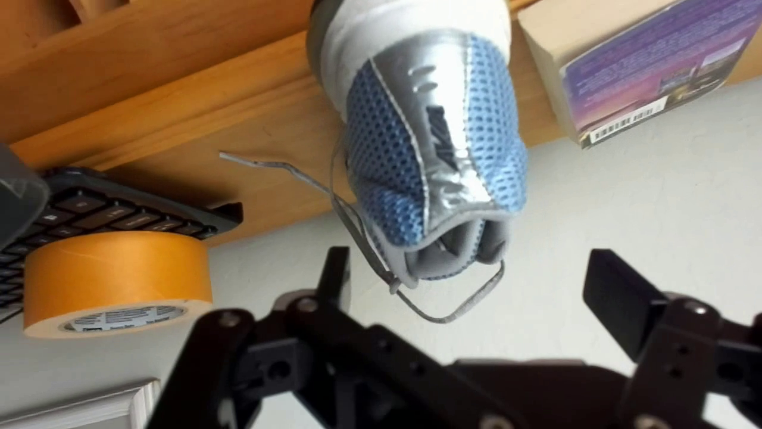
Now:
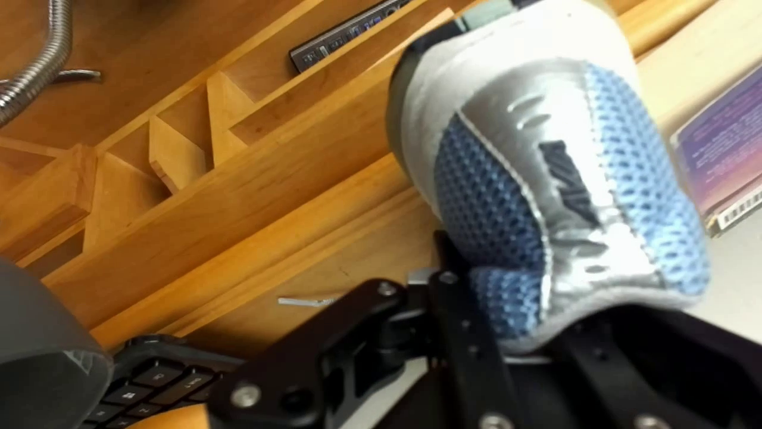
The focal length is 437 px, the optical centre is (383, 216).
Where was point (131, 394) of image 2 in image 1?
[53, 217]
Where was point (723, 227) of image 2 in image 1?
[593, 142]
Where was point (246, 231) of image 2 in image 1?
[169, 76]
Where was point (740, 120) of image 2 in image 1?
[619, 62]
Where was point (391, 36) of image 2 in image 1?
out of view
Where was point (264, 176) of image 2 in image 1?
[191, 23]
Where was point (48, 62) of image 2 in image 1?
out of view
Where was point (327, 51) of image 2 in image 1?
out of view
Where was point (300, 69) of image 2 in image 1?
out of view
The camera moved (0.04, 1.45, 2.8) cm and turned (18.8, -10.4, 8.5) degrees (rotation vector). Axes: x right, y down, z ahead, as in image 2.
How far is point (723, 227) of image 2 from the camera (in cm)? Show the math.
Match in image 1: (593, 142)
Lens distortion: small
Corrected for the turn = (593, 142) rotated by (-18.8, 10.4, -8.5) degrees = (693, 247)
Shift in x = 693 - 723 = -30 px
Pixels from centre = 693 - 383 = 310 px
Depth = (focal length · move right - pixels from centre · move ahead) / shift = (437 · 0.04 - 310 · 2.8) / (-30) = (17.48 - 868) / (-30) = -850.52 / (-30) = 28.4 cm
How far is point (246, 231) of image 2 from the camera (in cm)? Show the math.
Match in image 1: (169, 76)
Lens distortion: small
Corrected for the turn = (169, 76) rotated by (-18.8, 10.4, -8.5) degrees = (260, 252)
Shift in y = 252 - 231 = 21 px
Pixels from centre = 252 - 216 = 36 px
Depth = (focal length · move down - pixels from centre · move ahead) / shift = (437 · 1.45 - 36 · 2.8) / 21 = (633.65 - 100.8) / 21 = 532.85 / 21 = 25.4 cm
